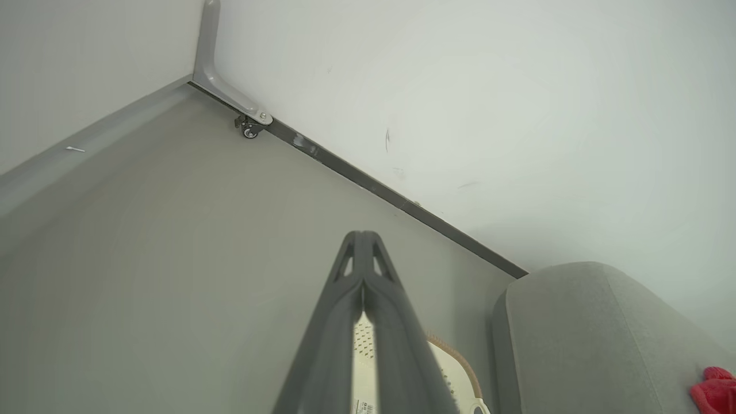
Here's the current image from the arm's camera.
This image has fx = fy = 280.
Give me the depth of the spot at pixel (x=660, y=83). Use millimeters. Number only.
516
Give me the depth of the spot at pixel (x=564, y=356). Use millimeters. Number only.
496
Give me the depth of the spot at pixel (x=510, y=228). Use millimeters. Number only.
829
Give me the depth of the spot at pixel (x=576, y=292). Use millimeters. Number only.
550
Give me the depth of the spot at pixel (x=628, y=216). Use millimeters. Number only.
715
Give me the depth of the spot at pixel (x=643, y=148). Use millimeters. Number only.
601
